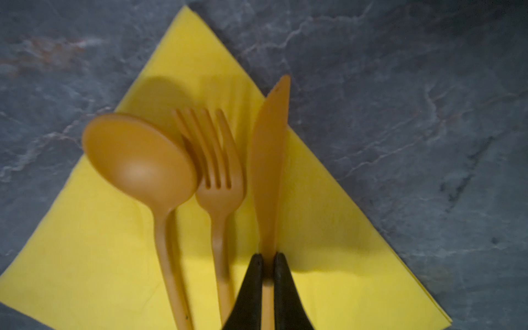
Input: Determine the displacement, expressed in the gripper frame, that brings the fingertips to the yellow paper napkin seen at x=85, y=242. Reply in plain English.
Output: 9.8 cm left, 0.3 cm up and 1.1 cm forward, gripper frame.
